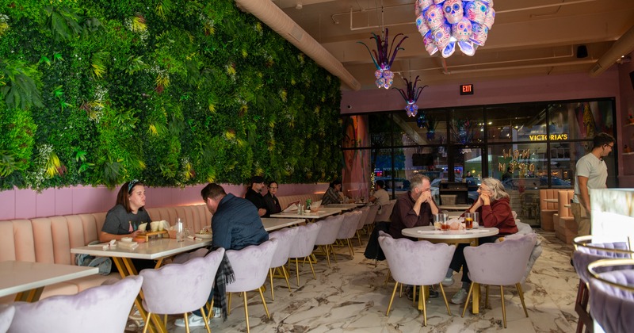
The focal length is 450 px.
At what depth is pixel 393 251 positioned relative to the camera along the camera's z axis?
169 inches

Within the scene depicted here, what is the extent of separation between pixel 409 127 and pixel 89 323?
40.1 ft

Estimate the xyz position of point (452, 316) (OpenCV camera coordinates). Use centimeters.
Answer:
(138, 153, 458)

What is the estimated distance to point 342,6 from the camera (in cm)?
878

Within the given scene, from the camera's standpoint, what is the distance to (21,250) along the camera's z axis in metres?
3.95

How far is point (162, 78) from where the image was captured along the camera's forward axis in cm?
569

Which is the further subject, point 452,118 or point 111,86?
point 452,118

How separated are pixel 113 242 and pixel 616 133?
41.5 feet

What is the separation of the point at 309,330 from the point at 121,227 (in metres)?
2.14

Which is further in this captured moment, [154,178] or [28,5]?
[154,178]

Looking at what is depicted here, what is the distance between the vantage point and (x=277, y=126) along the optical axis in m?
9.16

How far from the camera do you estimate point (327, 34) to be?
10227 millimetres

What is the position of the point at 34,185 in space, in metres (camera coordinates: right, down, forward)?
(-2.66, 0.18, 4.23)

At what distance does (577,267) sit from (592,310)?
111 cm

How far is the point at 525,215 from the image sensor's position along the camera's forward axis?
12789mm

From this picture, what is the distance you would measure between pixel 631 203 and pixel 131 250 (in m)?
3.64

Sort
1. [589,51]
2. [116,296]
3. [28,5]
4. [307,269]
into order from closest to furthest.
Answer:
[116,296] → [28,5] → [307,269] → [589,51]

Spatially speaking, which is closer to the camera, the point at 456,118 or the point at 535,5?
the point at 535,5

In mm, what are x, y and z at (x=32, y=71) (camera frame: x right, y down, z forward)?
(-2592, -864, 4090)

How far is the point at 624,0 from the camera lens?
27.7 ft

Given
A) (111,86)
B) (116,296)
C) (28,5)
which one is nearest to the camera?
(116,296)

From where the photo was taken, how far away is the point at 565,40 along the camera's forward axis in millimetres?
9164

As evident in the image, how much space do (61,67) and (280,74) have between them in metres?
5.16
